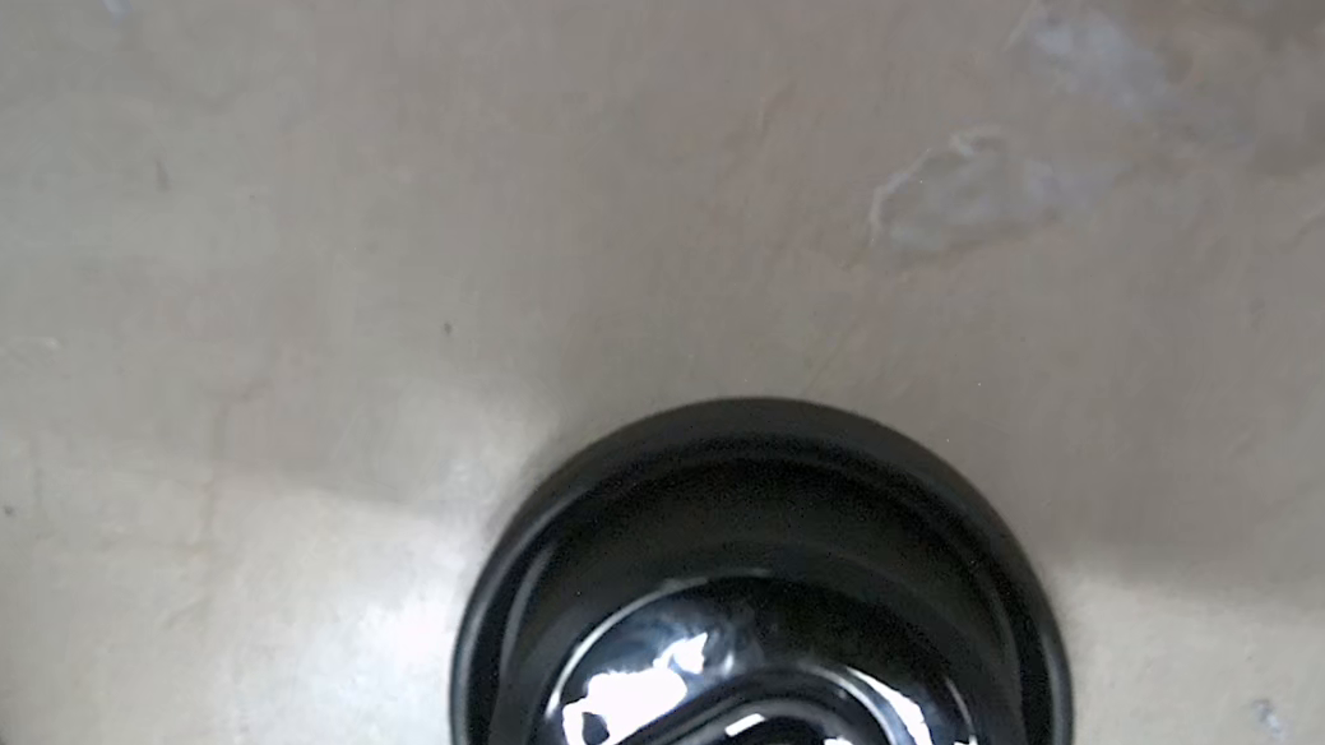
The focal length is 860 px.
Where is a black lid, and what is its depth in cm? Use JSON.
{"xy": [763, 662], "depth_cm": 11.1}
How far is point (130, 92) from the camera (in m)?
0.118
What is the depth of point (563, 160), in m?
0.117
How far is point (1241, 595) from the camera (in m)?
0.124
